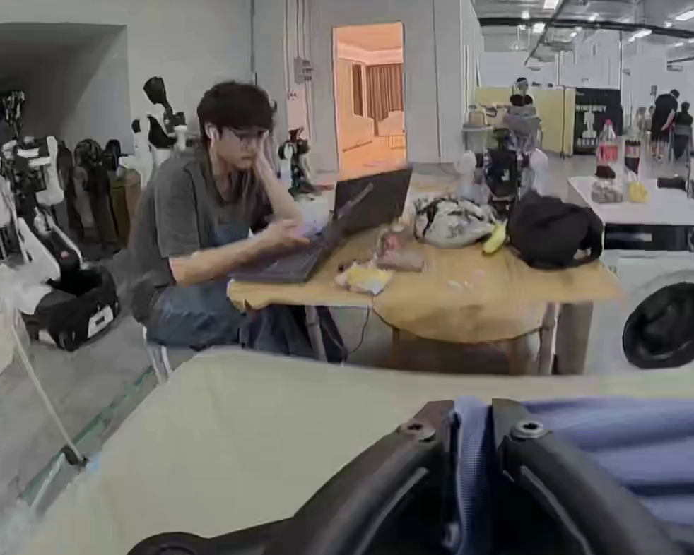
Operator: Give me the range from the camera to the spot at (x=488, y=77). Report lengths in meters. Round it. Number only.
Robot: 6.03
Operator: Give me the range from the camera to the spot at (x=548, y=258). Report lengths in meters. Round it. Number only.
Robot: 0.93
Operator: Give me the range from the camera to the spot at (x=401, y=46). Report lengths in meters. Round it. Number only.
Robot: 5.03
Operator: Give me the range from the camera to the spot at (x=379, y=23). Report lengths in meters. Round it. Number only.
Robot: 4.96
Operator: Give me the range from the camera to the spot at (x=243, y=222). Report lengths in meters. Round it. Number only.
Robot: 1.22
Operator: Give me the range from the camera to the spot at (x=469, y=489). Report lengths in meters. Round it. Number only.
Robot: 0.09
